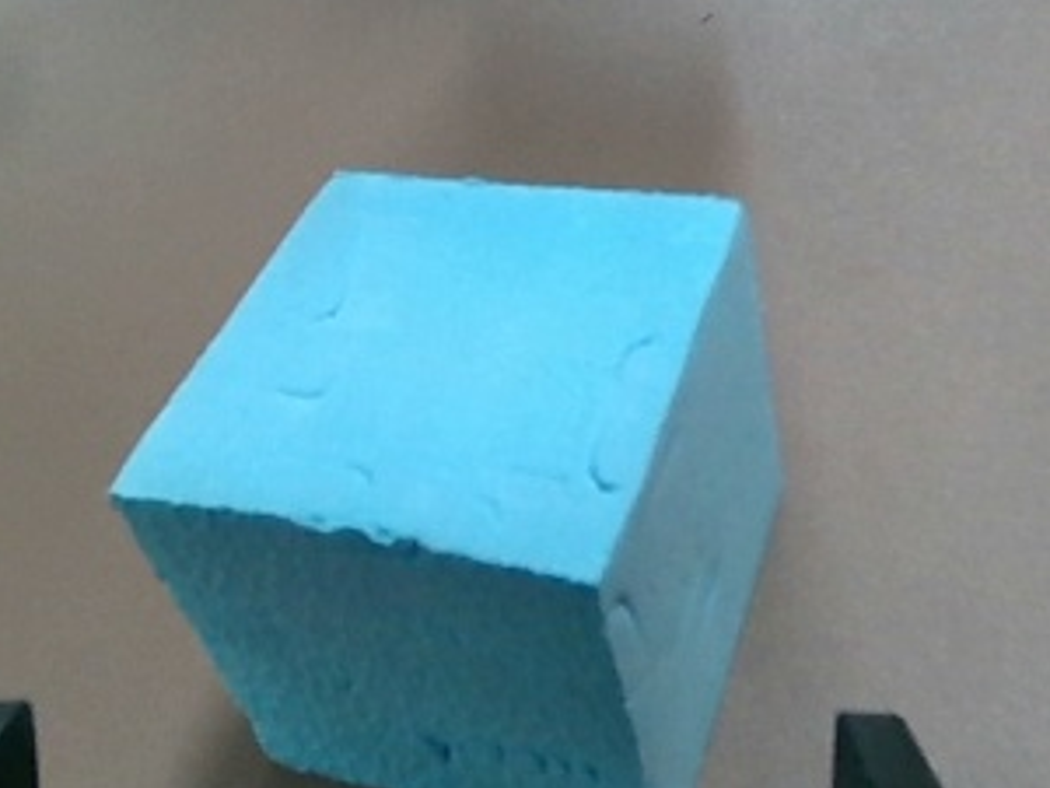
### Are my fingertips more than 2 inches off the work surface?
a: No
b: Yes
a

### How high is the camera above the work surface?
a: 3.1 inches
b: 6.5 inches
b

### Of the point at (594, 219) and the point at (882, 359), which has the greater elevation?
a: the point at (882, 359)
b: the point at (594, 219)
b

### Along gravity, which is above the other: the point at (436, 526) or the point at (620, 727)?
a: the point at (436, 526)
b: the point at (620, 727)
a

